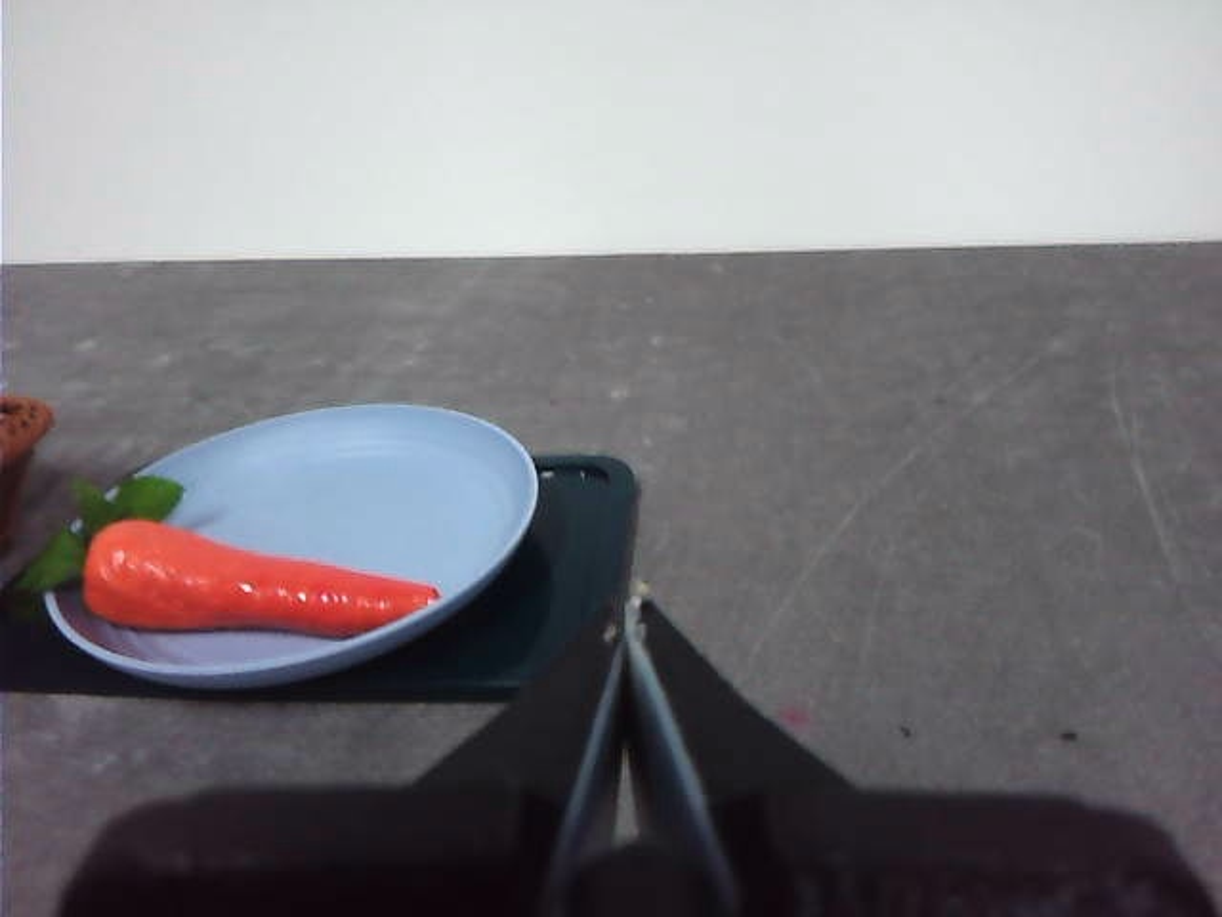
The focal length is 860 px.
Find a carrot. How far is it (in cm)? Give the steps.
Pixel: (155, 574)
Endpoints: (84, 567), (426, 605)
Apparent size = sqrt((426 - 84)**2 + (605 - 567)**2) = 344 px
Physical size ~ 13.0 cm
Distance from the camera = focal length * physical size / apparent size = 860 * 13.0 / 344 = 32.5 cm
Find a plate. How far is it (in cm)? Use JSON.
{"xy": [409, 491], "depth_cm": 41.7}
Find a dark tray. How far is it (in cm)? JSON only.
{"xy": [566, 572], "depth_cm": 36.6}
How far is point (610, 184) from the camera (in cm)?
73.0
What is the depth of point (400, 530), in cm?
39.3
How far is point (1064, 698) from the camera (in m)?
0.30
